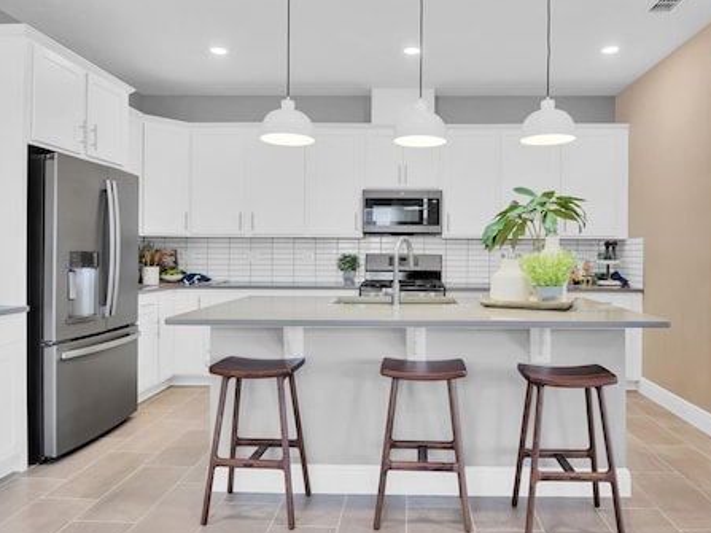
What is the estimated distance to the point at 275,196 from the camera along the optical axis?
5.09m

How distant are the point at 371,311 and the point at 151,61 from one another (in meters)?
3.19

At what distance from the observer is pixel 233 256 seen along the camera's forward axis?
5459 millimetres

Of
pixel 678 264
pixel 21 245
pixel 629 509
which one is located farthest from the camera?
pixel 678 264

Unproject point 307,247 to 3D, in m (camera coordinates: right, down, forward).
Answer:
(-0.46, -0.20, 5.36)

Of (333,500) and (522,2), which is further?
(522,2)

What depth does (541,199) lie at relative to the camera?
2.60 m

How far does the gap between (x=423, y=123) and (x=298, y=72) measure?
7.52 ft

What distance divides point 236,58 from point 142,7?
92cm

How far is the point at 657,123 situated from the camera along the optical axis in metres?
4.13

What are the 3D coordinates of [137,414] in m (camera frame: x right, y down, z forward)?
(-1.60, 1.09, 4.17)

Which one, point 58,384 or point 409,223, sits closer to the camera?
point 58,384

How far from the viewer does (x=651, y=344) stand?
424 cm

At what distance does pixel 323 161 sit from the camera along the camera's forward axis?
502cm

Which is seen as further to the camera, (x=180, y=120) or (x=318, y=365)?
(x=180, y=120)

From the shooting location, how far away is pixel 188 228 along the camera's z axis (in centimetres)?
513

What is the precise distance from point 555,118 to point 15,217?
9.56 ft

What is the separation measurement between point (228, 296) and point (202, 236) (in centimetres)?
66

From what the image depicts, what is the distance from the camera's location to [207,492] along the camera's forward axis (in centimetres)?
245

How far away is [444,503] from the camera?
2.57 meters

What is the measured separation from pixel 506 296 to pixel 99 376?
2.54 m

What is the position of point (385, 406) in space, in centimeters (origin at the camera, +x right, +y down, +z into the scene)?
(16, 69, 269)

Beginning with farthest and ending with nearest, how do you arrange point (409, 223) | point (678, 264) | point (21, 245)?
point (409, 223), point (678, 264), point (21, 245)
